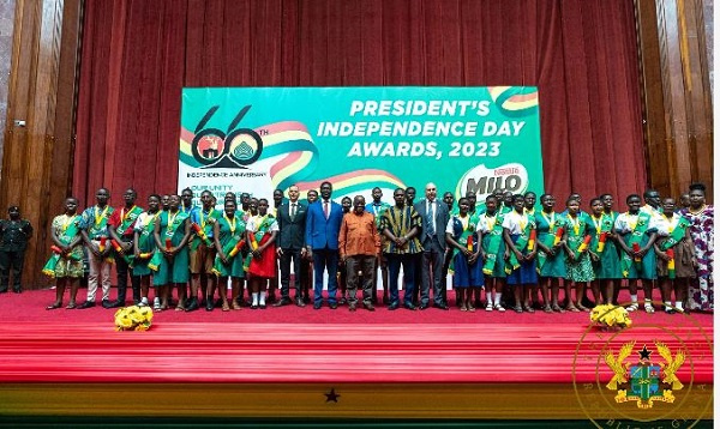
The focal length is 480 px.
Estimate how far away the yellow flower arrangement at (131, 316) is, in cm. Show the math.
Edge pixels: (114, 317), (153, 318)
Real span ≈ 30.1 cm
Span in pixels = sqrt((153 - 114)^2 + (318 - 317)^2) = 39 px
Distance = focal length * real span / span in pixels = 480 * 30.1 / 39 = 370.5 cm
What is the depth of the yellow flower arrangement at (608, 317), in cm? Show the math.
Edge pixels: (589, 317), (631, 318)
Real span ≈ 29.4 cm
Span in pixels = sqrt((631 - 589)^2 + (318 - 317)^2) = 42 px
Distance = focal length * real span / span in pixels = 480 * 29.4 / 42 = 336.0 cm
